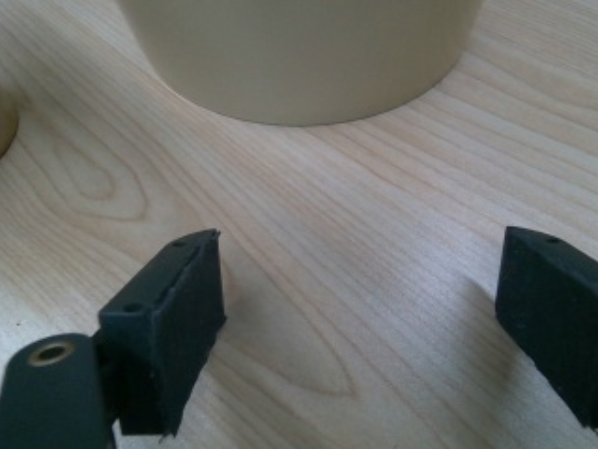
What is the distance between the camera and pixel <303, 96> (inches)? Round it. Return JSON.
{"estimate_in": 5}
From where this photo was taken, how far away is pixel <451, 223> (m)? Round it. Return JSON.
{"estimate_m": 0.11}
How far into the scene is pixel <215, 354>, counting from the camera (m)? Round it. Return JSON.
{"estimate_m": 0.10}
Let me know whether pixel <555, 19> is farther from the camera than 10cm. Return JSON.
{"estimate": true}
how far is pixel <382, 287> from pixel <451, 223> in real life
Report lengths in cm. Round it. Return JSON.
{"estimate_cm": 3}
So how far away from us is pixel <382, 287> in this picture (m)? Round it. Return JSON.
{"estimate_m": 0.11}
